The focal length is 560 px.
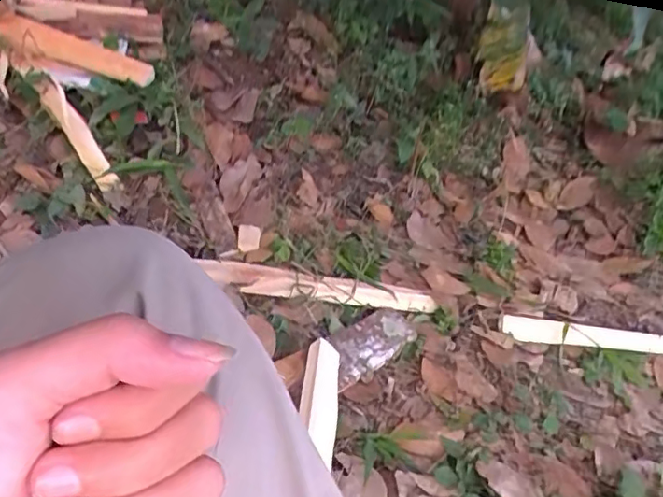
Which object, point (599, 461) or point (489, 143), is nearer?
point (599, 461)

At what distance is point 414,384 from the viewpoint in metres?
0.864

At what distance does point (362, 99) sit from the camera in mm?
1245

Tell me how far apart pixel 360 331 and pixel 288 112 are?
52.9cm

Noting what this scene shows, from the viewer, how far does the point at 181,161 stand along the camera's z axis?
1.053m

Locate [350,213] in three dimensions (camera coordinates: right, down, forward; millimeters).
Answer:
(39, -71, 1149)

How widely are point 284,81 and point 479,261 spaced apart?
1.946ft

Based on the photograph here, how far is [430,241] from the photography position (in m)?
1.149

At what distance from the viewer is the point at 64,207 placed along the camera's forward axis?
0.933 m

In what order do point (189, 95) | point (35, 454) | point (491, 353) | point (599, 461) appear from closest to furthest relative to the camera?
point (35, 454), point (599, 461), point (491, 353), point (189, 95)

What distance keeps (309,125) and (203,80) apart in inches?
11.10

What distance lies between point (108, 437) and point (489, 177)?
117.4 centimetres

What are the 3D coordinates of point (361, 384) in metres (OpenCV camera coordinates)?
(0.046, 0.205, 0.848)

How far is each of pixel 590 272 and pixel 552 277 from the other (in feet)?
0.358

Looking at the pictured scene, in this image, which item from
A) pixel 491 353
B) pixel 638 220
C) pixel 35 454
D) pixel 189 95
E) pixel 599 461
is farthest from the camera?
pixel 638 220

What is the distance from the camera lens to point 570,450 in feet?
2.593

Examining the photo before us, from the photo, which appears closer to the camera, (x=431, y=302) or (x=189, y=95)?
(x=431, y=302)

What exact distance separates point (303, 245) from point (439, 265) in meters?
0.265

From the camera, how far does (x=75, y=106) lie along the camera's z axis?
40.42 inches

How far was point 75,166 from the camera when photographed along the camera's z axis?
3.308ft

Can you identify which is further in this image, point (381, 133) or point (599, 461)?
point (381, 133)

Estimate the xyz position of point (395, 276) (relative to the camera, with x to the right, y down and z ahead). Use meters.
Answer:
(0.117, 0.052, 1.032)

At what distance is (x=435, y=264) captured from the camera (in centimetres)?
107.7
